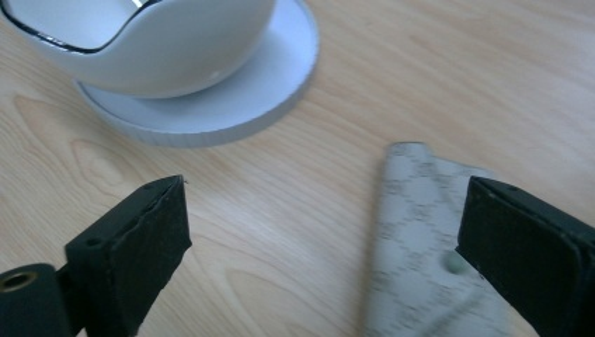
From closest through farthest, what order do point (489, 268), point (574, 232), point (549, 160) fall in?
1. point (574, 232)
2. point (489, 268)
3. point (549, 160)

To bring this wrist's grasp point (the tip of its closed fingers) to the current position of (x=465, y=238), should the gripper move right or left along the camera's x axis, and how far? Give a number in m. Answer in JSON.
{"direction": "right", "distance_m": 0.041}

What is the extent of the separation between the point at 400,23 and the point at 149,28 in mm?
209

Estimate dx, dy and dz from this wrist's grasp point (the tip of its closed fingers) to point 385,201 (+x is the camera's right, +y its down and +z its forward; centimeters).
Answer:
(3.7, 1.1, 4.6)

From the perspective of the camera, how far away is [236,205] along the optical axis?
0.171 m

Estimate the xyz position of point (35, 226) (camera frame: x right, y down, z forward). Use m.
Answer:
(-0.138, 0.031, 0.159)

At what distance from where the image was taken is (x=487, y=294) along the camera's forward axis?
13.8 centimetres

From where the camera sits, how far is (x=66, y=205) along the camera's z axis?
166mm

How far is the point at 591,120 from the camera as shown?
0.217 meters

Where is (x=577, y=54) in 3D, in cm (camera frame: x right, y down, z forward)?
(23.0, -9.3, 24.9)

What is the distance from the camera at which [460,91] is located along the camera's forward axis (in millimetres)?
221

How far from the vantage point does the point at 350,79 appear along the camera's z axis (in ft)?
0.720

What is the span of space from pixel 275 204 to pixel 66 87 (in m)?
0.162

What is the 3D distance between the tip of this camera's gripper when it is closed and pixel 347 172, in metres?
0.075

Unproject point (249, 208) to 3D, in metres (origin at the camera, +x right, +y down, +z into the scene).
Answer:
(-0.027, 0.023, 0.171)

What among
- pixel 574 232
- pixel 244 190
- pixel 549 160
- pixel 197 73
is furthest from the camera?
pixel 549 160

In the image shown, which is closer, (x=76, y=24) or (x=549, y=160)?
(x=76, y=24)

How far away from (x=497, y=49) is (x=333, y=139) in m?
0.167

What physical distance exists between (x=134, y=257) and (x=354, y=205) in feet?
0.427

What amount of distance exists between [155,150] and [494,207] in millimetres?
174

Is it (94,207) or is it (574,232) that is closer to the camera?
(574,232)

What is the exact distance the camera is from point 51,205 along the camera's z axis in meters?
0.165

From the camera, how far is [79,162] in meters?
0.178

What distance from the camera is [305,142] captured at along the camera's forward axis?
19.2cm

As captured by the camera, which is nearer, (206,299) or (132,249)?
(132,249)

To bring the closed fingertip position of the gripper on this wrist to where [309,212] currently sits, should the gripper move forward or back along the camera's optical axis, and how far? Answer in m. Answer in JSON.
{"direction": "forward", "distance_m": 0.059}

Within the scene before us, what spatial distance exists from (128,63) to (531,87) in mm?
267
